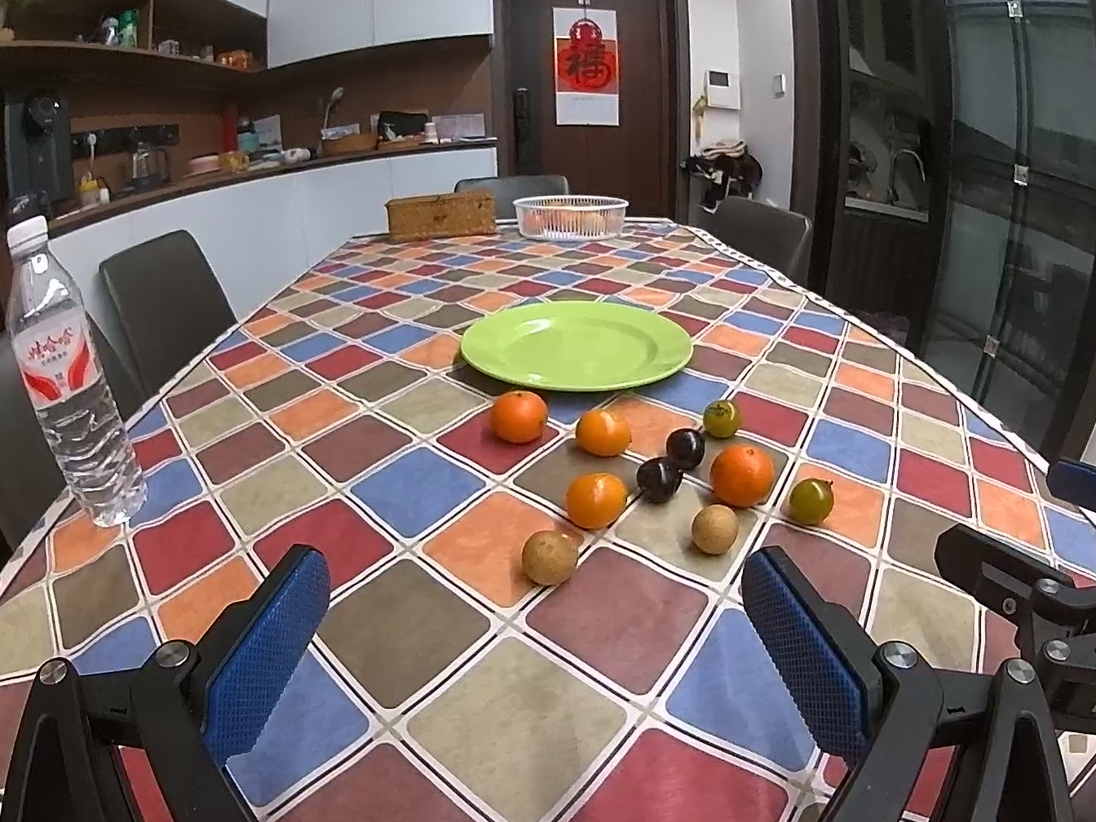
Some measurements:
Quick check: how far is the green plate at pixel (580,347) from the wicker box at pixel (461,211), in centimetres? 74 cm.
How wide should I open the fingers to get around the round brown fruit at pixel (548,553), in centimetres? 3 cm.
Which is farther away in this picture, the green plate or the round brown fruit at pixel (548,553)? The green plate.
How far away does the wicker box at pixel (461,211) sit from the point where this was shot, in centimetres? 109 cm.
